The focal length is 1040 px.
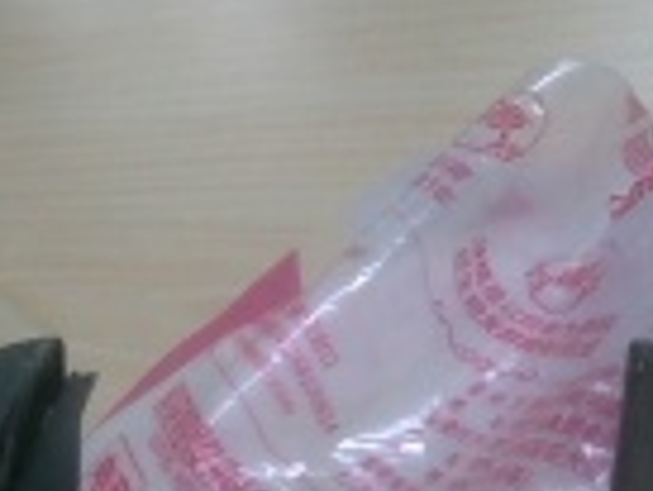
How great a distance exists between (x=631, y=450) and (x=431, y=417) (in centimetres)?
8.0

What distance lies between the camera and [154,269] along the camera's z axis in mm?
319

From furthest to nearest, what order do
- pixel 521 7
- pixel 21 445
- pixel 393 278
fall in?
pixel 521 7
pixel 393 278
pixel 21 445

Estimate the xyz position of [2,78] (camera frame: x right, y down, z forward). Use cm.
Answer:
(-15.0, -7.6, 47.5)

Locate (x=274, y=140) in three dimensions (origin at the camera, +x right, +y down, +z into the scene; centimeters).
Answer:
(-1.9, -3.6, 36.4)

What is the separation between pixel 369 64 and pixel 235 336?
0.20m

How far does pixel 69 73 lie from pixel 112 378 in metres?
0.21

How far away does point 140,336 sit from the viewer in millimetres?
294

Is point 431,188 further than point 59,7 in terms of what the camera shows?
No

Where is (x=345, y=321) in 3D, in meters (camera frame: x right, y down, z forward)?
(0.003, 0.014, 0.191)

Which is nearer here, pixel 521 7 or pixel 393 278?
pixel 393 278

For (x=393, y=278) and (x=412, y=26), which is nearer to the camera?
(x=393, y=278)

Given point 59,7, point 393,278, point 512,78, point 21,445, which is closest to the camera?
point 21,445

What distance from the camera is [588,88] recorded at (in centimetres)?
22.4

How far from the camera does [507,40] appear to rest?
37.6cm

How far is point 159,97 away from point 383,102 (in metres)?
0.10

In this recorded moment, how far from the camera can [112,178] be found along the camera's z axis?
1.219 ft

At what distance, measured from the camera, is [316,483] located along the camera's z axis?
0.17 meters

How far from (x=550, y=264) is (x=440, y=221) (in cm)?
2.3

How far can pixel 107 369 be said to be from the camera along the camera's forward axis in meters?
0.29

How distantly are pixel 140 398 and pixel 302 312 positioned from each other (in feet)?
0.13

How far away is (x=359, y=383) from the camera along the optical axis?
184 millimetres

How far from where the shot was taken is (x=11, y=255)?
1.144 feet
